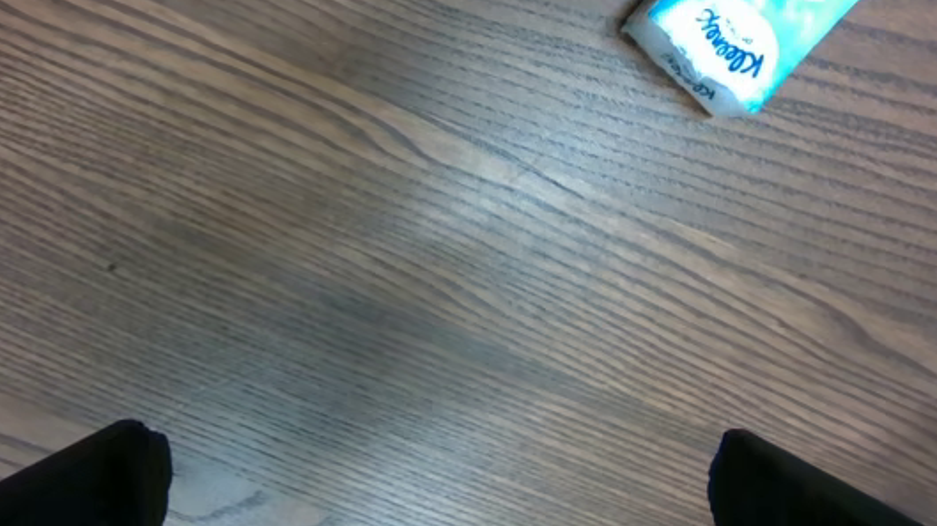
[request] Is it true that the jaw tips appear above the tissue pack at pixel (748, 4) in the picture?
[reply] no
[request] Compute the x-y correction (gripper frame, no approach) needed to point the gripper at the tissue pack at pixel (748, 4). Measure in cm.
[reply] 10.3 to the right; 6.2 up
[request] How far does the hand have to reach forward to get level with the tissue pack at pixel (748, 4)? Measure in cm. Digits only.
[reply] 13.3
